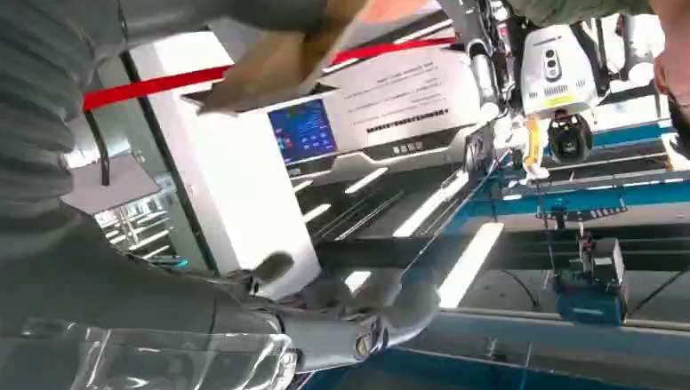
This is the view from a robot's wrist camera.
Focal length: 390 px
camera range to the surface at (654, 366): 1.879 m
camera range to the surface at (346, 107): 7.538 m
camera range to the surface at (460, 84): 6.332 m
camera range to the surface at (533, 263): 3.033 m
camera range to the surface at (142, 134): 3.700 m
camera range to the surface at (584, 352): 2.028 m
